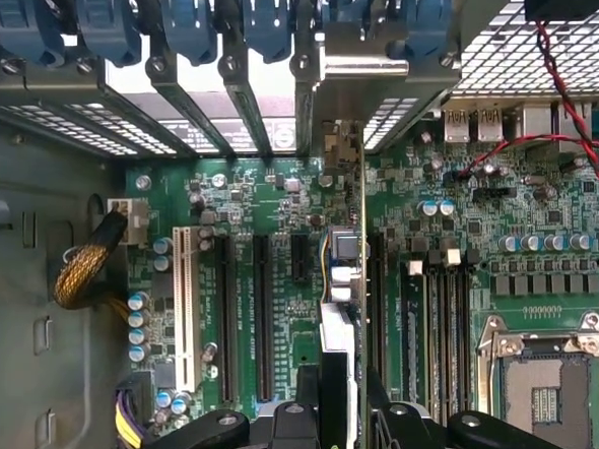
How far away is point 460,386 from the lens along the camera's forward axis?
0.712 ft

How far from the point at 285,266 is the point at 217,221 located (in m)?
0.045

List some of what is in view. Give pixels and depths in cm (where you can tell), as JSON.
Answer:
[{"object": "gpu", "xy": [339, 285]}, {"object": "green motherboard", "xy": [258, 195], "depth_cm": 22.2}]

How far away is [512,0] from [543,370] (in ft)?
0.643

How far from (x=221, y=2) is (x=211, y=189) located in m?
0.128

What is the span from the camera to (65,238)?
0.584ft

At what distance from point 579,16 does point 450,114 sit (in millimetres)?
112

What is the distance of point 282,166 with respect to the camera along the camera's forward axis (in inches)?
8.78

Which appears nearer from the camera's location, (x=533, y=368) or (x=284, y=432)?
(x=284, y=432)

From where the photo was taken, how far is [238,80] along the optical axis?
114 millimetres

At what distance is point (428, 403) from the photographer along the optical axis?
0.217 metres

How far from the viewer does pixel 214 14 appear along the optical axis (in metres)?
0.106

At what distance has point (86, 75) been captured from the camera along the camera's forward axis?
4.43 inches

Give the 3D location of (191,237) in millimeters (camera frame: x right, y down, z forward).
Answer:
(-56, 7, 208)

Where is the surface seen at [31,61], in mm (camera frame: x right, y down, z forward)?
(-70, -43, 106)

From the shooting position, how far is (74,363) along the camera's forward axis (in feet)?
0.594

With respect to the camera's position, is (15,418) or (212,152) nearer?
(15,418)

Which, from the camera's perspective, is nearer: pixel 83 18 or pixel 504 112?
pixel 83 18
